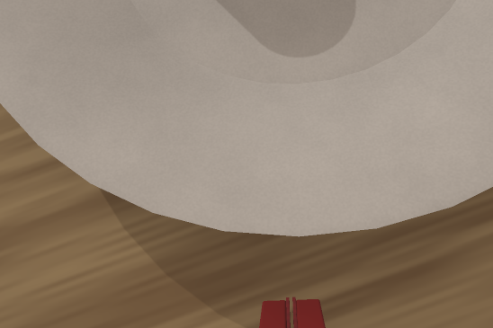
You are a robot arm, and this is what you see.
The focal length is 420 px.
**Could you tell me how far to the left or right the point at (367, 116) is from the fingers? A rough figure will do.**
2 centimetres to the right or so.

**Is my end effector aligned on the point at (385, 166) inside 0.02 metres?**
no

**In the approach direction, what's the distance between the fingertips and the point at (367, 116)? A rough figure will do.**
Around 3 centimetres to go.

